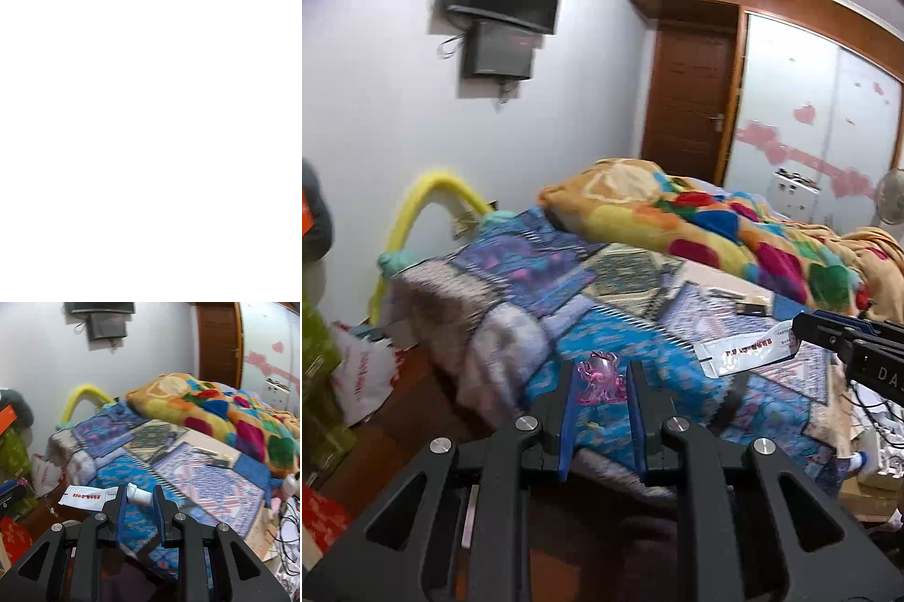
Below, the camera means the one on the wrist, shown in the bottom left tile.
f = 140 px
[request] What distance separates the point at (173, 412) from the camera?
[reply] About 63 centimetres.
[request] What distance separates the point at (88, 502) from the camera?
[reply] About 12 centimetres.
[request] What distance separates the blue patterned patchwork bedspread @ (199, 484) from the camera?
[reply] About 35 centimetres.
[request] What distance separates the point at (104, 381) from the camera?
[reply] About 124 centimetres.
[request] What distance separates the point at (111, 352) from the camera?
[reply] About 113 centimetres.
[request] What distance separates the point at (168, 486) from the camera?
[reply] About 36 centimetres.
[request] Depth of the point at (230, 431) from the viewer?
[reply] About 51 centimetres.
